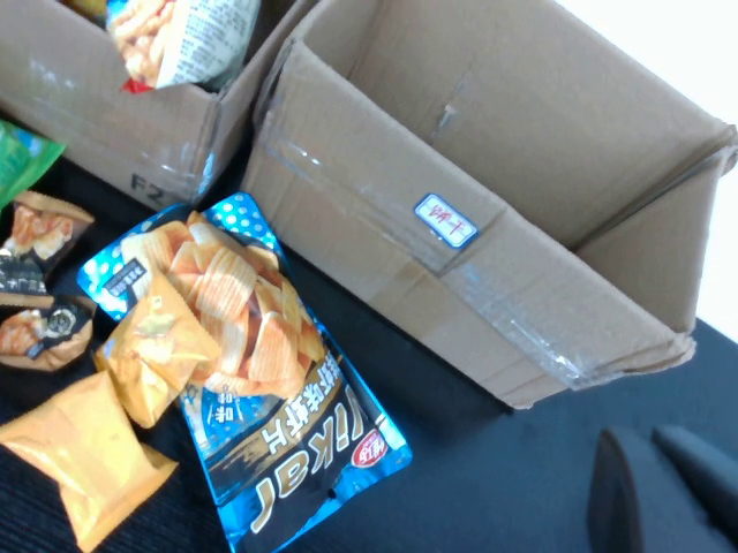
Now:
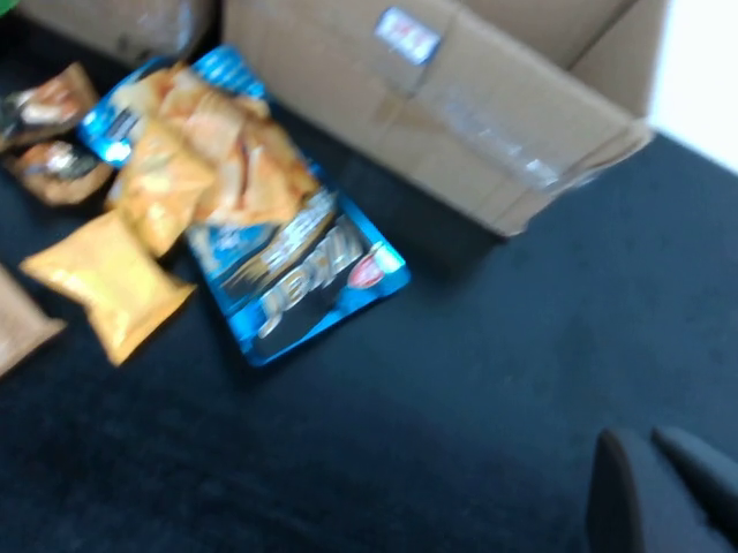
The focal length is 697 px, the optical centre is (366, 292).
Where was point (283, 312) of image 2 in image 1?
[278, 502]
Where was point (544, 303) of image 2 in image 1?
[553, 489]
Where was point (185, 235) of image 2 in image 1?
[177, 401]
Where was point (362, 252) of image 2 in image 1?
[365, 428]
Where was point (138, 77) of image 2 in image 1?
[151, 226]
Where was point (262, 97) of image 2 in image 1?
[274, 249]
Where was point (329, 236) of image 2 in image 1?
[333, 414]
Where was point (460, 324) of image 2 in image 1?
[465, 511]
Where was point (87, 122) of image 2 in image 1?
[88, 269]
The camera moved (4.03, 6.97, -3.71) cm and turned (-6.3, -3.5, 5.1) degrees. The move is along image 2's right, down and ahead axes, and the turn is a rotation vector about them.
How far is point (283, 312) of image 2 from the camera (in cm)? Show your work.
In image 1: (278, 502)
Lens distortion: small
Corrected for the turn = (278, 502) rotated by (6.3, 3.5, -5.1) degrees = (338, 425)
Parallax in y = 425 − 312 = 113 px
Pixels from centre = 425 − 292 = 133 px
Depth = (focal length × move down − pixels from centre × move ahead) ÷ parallax = (697 × 6.97 − 133 × (-3.71)) ÷ 113 = (4858.09 − (-493.43)) ÷ 113 = 5351.52 ÷ 113 = 47.4 cm
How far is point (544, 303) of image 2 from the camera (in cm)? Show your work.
In image 1: (553, 489)
Lens distortion: small
Corrected for the turn = (553, 489) rotated by (6.3, 3.5, -5.1) degrees = (608, 392)
Parallax in y = 392 − 303 = 89 px
Pixels from centre = 392 − 292 = 100 px
Depth = (focal length × move down − pixels from centre × move ahead) ÷ parallax = (697 × 6.97 − 100 × (-3.71)) ÷ 89 = (4858.09 − (-371)) ÷ 89 = 5229.09 ÷ 89 = 58.8 cm
